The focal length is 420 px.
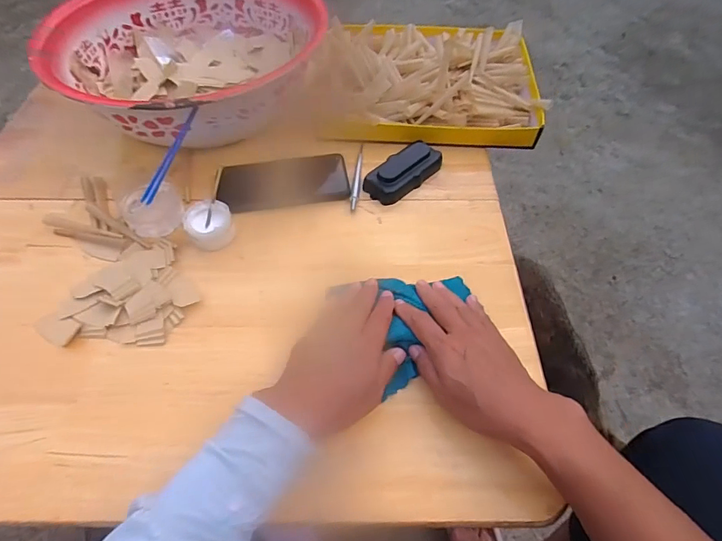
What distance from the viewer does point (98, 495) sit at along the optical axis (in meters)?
0.329

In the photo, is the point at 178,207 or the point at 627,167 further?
the point at 627,167

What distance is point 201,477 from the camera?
0.877ft

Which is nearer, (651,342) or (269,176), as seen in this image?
(269,176)

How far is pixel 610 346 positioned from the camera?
981mm

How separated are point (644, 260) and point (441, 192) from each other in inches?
36.55

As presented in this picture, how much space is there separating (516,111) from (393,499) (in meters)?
0.492

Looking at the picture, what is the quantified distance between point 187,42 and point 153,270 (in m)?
0.407

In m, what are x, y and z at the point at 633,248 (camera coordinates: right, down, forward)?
(0.744, -0.059, 1.137)

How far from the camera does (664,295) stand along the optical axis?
104.5 centimetres

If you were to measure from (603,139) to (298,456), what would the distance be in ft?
5.085

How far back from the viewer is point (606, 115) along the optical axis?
1436 mm

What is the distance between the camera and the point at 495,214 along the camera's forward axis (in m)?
0.492

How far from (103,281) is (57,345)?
0.239ft

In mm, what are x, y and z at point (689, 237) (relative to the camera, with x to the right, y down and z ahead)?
(899, -91, 1141)

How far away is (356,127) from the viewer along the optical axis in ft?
1.764

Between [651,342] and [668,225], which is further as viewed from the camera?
[668,225]

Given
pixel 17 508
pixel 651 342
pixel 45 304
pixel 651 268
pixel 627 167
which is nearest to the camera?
pixel 17 508

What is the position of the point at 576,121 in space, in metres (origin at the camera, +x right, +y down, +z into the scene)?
(0.753, -0.523, 1.459)

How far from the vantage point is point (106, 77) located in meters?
0.590

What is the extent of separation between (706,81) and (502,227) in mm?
1524

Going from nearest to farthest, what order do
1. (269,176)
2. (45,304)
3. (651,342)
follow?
(45,304) < (269,176) < (651,342)

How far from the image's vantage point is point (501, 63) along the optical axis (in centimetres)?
62.0
